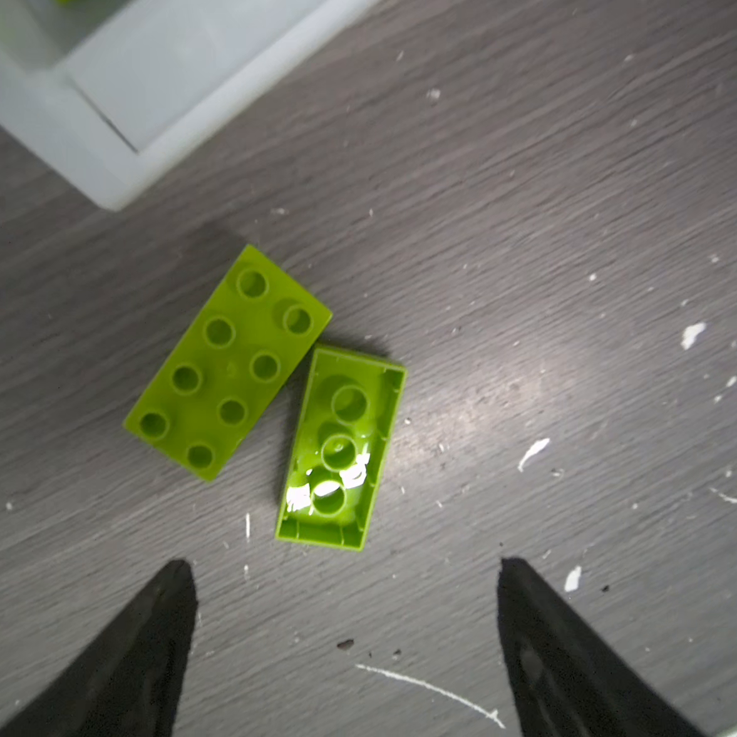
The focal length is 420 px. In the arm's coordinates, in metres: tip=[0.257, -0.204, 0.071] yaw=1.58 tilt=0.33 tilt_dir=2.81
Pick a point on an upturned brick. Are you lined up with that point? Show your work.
Upturned brick: pixel (340, 447)
Spot straight below the gripper: (320, 482)
Error right in the image ≈ 0.008 m
Error up in the image ≈ 0.010 m
Image right, in the arm's axes = (cos(yaw), sin(yaw)) = (cos(1.58), sin(1.58)) = (-0.009, 1.000)
Image up, in the arm's axes = (-sin(yaw), cos(yaw)) = (-1.000, -0.009)
Move = error right * image right + error up * image up = 0.008 * (-0.009, 1.000) + 0.010 * (-1.000, -0.009) = (-0.010, 0.008) m
New position = tip + move = (0.257, -0.204) + (-0.010, 0.008) = (0.247, -0.196) m
Distance to move = sqrt((-0.010)^2 + 0.008^2) = 0.013 m
Lined up (within 0.02 m)? 0.013 < 0.02, so yes
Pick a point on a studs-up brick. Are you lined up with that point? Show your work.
Studs-up brick: pixel (227, 362)
Spot straight below the gripper: (320, 482)
Error right in the image ≈ -0.028 m
Error up in the image ≈ 0.042 m
Image right, in the arm's axes = (cos(yaw), sin(yaw)) = (cos(1.58), sin(1.58)) = (-0.009, 1.000)
Image up, in the arm's axes = (-sin(yaw), cos(yaw)) = (-1.000, -0.009)
Move = error right * image right + error up * image up = -0.028 * (-0.009, 1.000) + 0.042 * (-1.000, -0.009) = (-0.042, -0.028) m
New position = tip + move = (0.257, -0.204) + (-0.042, -0.028) = (0.215, -0.232) m
Distance to move = sqrt((-0.042)^2 + (-0.028)^2) = 0.050 m
Lined up (within 0.02 m)? 0.050 >= 0.02, so no
